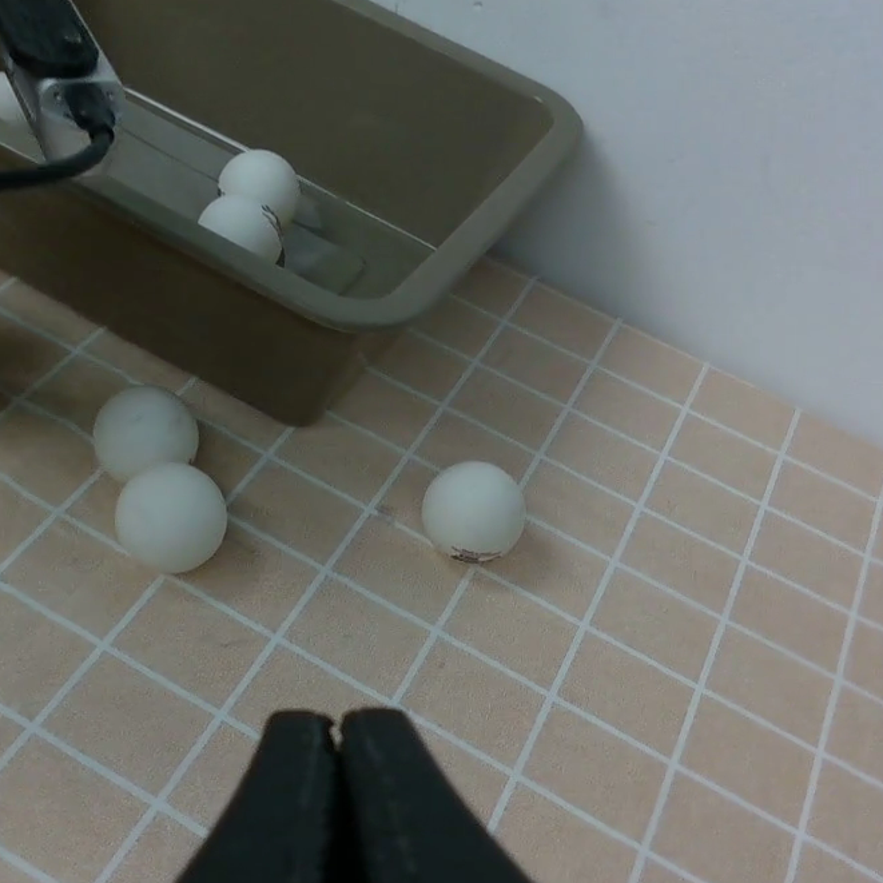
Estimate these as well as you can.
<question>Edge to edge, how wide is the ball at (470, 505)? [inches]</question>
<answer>About 1.5 in.</answer>
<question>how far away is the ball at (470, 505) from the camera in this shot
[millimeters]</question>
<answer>About 456 mm.</answer>
